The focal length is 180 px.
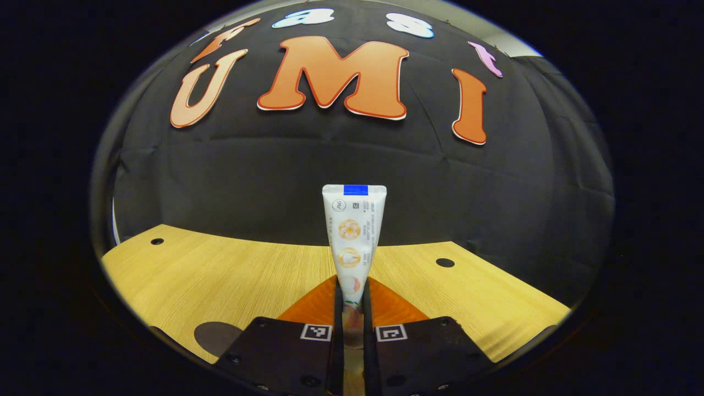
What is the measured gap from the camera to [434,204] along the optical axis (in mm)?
525

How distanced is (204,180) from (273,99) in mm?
322

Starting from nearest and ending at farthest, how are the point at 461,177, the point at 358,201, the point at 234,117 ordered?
the point at 358,201, the point at 234,117, the point at 461,177

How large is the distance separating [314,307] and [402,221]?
0.473m

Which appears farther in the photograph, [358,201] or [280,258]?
[280,258]

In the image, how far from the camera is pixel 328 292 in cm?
10.9

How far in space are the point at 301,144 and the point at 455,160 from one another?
474 mm

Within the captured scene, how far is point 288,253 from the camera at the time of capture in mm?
472

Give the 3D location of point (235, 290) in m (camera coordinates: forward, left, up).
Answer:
(0.269, 0.248, -0.215)

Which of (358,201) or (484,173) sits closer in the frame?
(358,201)

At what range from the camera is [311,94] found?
0.365m

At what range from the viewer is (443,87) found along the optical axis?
1.297 feet

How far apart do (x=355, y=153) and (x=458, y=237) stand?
1.778 feet

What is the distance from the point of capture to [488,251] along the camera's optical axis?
0.667 m

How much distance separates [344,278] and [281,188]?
37.8 centimetres

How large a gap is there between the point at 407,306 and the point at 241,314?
30.6cm

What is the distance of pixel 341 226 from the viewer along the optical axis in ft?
0.380

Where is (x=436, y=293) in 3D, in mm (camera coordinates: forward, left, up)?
(303, -186, -228)

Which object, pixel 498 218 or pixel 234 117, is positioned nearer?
pixel 234 117

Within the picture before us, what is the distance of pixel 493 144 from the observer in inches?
19.29

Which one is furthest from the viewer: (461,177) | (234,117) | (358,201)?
(461,177)

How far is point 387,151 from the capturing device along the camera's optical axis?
0.449 metres

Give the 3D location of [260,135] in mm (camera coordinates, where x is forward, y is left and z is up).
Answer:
(378, 232, 191)
